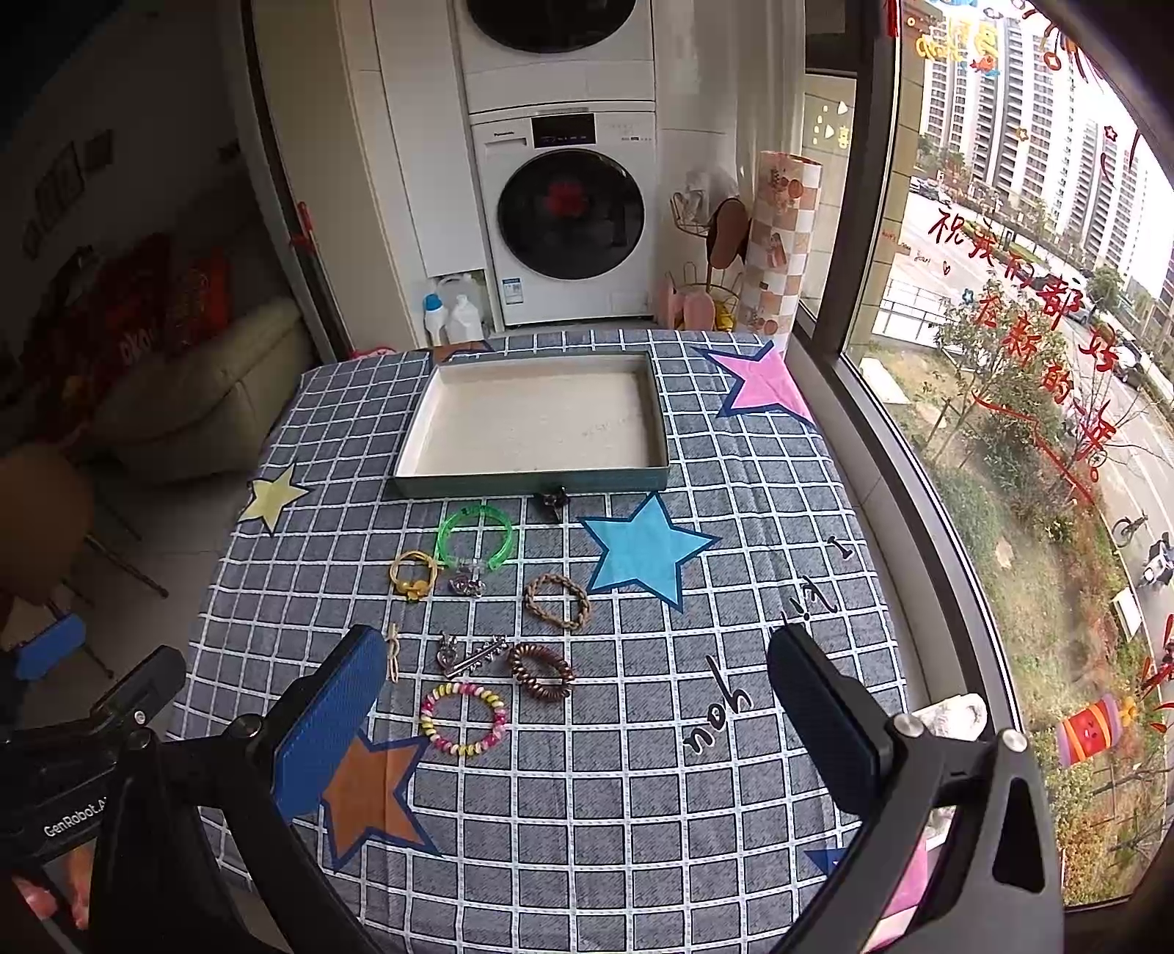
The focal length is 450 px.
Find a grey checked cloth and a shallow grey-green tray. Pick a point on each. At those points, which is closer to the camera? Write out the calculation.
Grey checked cloth: pixel (588, 833), depth ≈ 26.8 cm
Shallow grey-green tray: pixel (577, 422), depth ≈ 52.6 cm
Comparison: 26.8 < 52.6
Answer: grey checked cloth
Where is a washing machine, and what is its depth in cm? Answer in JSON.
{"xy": [569, 180], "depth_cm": 118.8}
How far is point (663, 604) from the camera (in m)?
0.38
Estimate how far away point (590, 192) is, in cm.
121.7
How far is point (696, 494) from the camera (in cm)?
45.4
